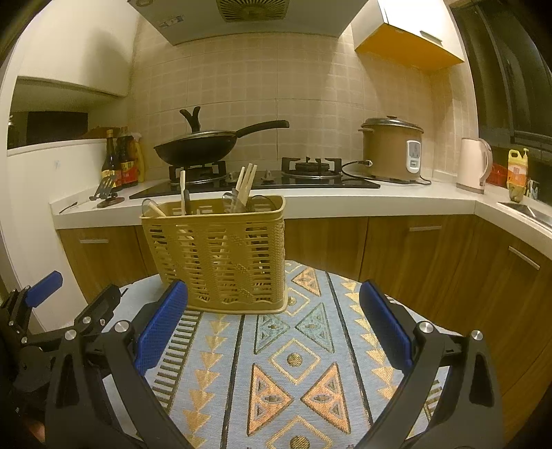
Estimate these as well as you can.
The camera is separated from the point at <314, 345> by 22cm.
The camera depth at the point at <398, 67> is 81cm.
The image puts the point at <137, 165> at a depth of 85cm.
